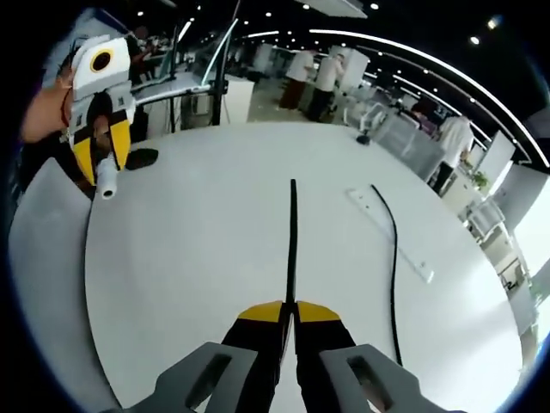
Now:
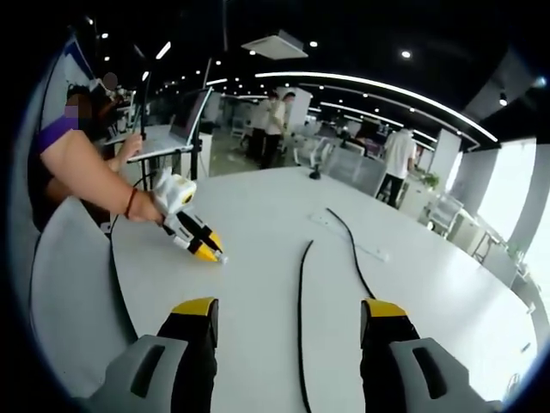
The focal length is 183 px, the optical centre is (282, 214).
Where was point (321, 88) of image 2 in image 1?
[380, 54]
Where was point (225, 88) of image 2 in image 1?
[277, 40]
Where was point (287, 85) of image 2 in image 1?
[343, 45]
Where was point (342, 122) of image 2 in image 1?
[397, 94]
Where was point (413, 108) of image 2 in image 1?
[474, 99]
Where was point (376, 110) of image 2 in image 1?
[435, 90]
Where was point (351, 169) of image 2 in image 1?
[402, 143]
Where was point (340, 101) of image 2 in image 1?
[398, 72]
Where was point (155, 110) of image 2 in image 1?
[198, 58]
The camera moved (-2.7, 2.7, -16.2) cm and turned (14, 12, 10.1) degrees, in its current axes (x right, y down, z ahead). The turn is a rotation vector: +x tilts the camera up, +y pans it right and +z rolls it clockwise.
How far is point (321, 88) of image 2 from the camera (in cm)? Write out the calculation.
In image 1: (380, 54)
Lens distortion: too large to triangulate
Estimated depth: about 472.8 cm
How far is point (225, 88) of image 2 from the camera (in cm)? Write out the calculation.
In image 1: (277, 40)
Lens distortion: too large to triangulate
Estimated depth: about 457.8 cm
